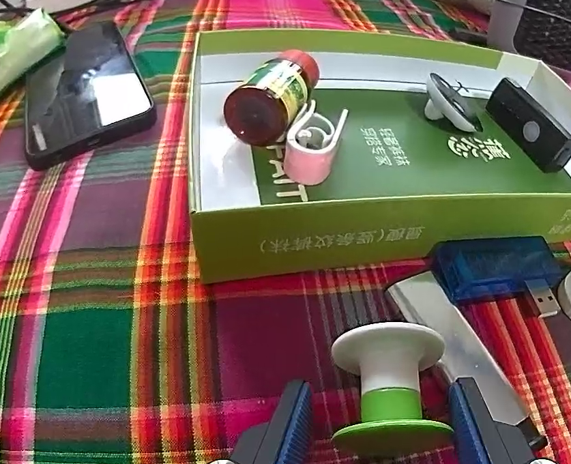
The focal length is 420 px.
Relative to the camera, the blue USB dongle at column 492, row 267 sits at a depth of fourteen centimetres.
Between pixel column 258, row 243 and the brown bottle at column 270, row 97, the nearer to the camera turns out to be pixel column 258, row 243.
Behind pixel column 536, row 239, at a greater camera distance, sits the phone at column 84, row 92, by seven centimetres.
Relative to the green box at column 399, row 240, the round black-and-white gadget at column 449, row 100 is further back by six centimetres.
Pixel column 460, row 1 appears at a camera distance of forty-two centimetres.
Pixel column 456, row 138 and pixel column 383, row 273 differ in depth, and the closer of them is pixel column 383, row 273.
In camera coordinates, pixel column 342, row 19 has a depth of thirty-four centimetres.
By my estimate, pixel column 393, row 127 is twenty-two centimetres from the camera.
